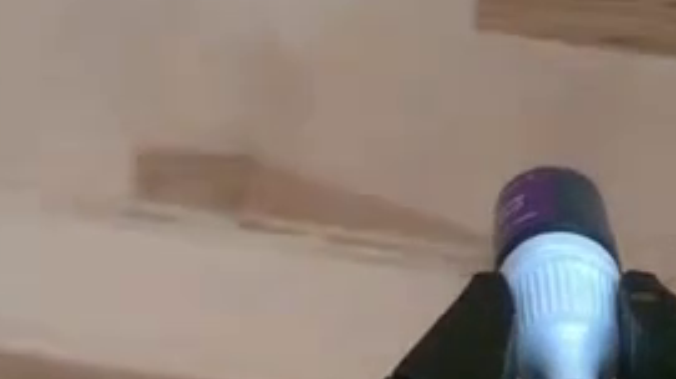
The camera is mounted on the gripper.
Point <430, 23> is at a depth of 13.8 centimeters.
Taking depth into account, point <78, 91> and point <210, 188> are 3.0 centimeters apart.
Looking through the camera, point <273, 305> is about 17.3 centimeters away.
The range from the camera to point <21, 120> is 16.7 centimeters.
Comparing point <78, 91> and point <78, 362>, the more distant object is point <78, 362>.
